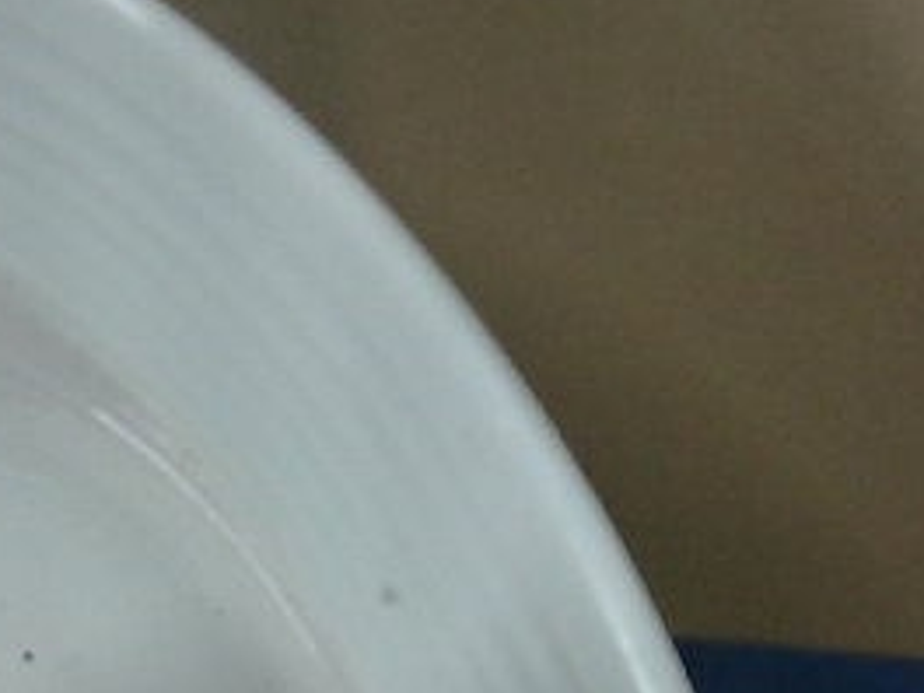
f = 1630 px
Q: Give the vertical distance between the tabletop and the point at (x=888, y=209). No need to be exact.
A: Roughly 0 cm.
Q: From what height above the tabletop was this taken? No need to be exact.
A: Roughly 13 cm.
